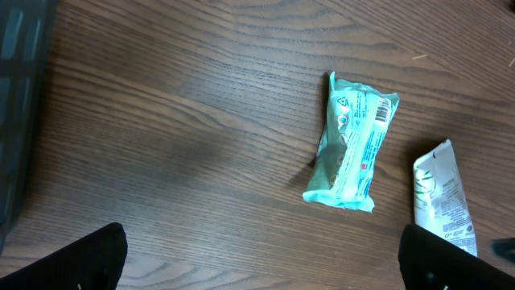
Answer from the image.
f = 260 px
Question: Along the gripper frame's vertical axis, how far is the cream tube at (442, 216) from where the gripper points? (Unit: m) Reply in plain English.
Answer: The up/down move of the end effector in its own frame that lines it up with the cream tube at (442, 216) is 0.124 m down.

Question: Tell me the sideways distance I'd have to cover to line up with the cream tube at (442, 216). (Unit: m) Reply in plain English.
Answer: The lateral shift required before the jaws line up with the cream tube at (442, 216) is 0.205 m to the right.

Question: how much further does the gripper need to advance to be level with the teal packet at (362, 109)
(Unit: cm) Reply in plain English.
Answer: In the pointing direction, the distance still to close between the jaws and the teal packet at (362, 109) is 16.0 cm.

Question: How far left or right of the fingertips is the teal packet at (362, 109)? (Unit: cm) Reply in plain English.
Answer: Measured sideways from the fingers, the position of the teal packet at (362, 109) is 9.6 cm to the right.

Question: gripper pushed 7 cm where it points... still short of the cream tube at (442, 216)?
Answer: Yes.

